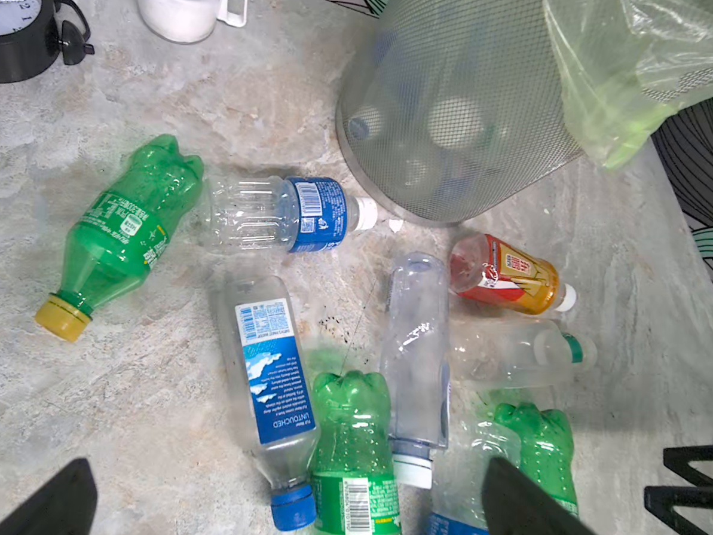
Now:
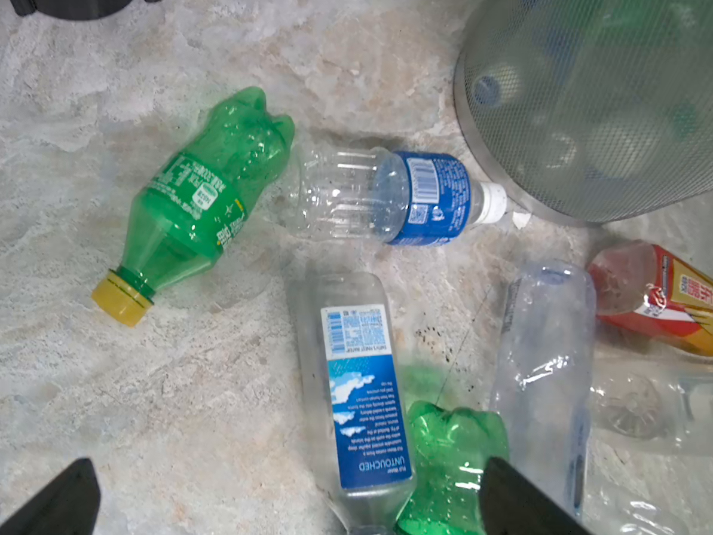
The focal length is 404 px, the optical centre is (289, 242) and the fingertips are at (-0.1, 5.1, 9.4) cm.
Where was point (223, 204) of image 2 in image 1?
[147, 230]
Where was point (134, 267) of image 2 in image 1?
[72, 289]
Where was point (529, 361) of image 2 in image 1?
[404, 332]
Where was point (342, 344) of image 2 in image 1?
[253, 332]
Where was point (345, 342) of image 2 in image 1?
[256, 330]
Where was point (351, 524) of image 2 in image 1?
[273, 477]
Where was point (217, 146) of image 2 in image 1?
[138, 183]
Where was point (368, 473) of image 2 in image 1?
[280, 429]
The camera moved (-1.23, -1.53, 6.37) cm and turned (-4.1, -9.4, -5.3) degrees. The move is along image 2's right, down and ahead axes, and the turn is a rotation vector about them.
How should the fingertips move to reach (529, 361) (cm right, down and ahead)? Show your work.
Match in image 1: (404, 332)
Lens distortion: small
Without the rotation = (404, 332) rotated by (4.1, 9.4, 5.3) degrees = (469, 320)
Parallax in x = 469 − 529 = -60 px
Pixels from centre = 469 − 289 = 180 px
Depth = (focal length × move right − pixels from centre × move ahead) / parallax = (404 × (-1.23) − 180 × 6.37) / (-60) = (-496.92 − 1146.6) / (-60) = -1643.52 / (-60) = 27.4 cm
Right of the camera ≈ 16.3 cm
Down from the camera ≈ 7.6 cm
Offset = (right, down, depth) − fingertips = (16.3, 7.6, 27.4) − (-0.1, 5.1, 9.4) = (16.4, 2.5, 18.0) cm
Between the fingers? no
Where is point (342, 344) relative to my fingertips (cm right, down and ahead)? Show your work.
Match in image 1: (253, 332)
Lens distortion: small
Without the rotation = (253, 332) rotated by (4.1, 9.4, 5.3) degrees = (313, 301)
Parallax in y = 301 − 344 = -43 px
Pixels from centre = 301 − 242 = 59 px
Depth = (focal length × move down − pixels from centre × move ahead) / parallax = (404 × (-1.53) − 59 × 6.37) / (-43) = (-618.12 − 375.83) / (-43) = -993.95 / (-43) = 23.1 cm
Right of the camera ≈ 3.0 cm
Down from the camera ≈ 5.5 cm
Offset = (right, down, depth) − fingertips = (3.0, 5.5, 23.1) − (-0.1, 5.1, 9.4) = (3.1, 0.4, 13.7) cm
Between the fingers? no
